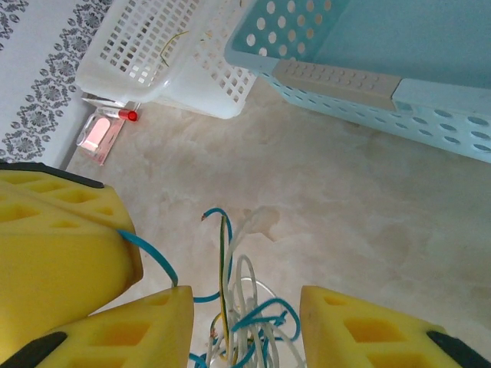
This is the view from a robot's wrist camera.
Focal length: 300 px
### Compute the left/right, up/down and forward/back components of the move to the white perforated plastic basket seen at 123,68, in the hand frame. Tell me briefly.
169 millimeters left, 40 millimeters up and 381 millimeters forward to get there.

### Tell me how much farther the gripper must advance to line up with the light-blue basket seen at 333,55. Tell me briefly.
222 millimeters ahead.

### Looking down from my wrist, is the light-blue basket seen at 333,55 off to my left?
nope

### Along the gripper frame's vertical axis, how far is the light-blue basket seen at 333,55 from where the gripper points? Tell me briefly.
That's 62 millimeters up, gripper frame.

